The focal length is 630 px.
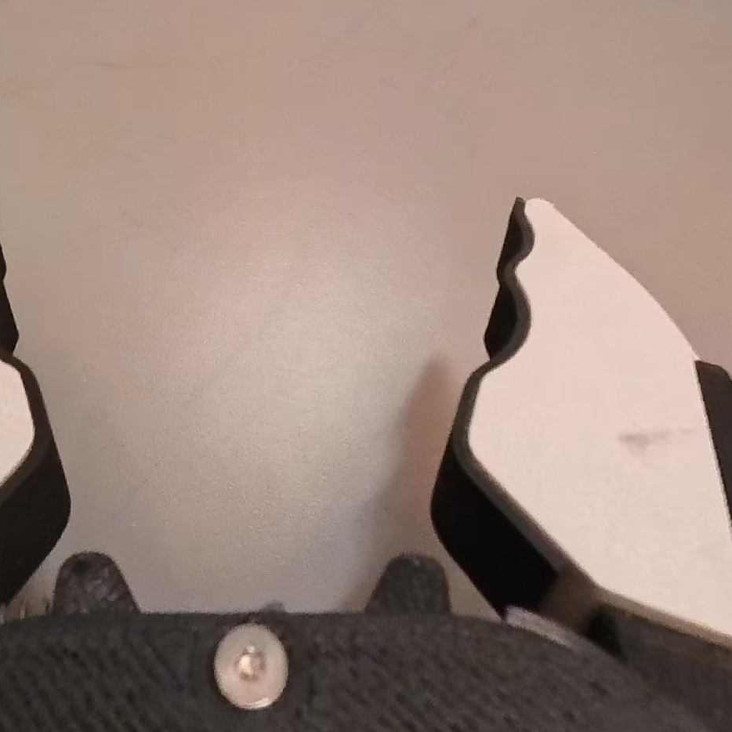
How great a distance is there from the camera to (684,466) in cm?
8.2

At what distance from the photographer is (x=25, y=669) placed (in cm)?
5.2

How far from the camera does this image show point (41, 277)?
170 mm

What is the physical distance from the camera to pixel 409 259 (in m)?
0.195

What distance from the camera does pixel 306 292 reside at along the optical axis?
18.5cm

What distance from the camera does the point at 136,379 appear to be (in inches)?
6.59

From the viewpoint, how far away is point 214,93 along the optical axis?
0.657ft

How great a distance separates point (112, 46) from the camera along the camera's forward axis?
199 millimetres
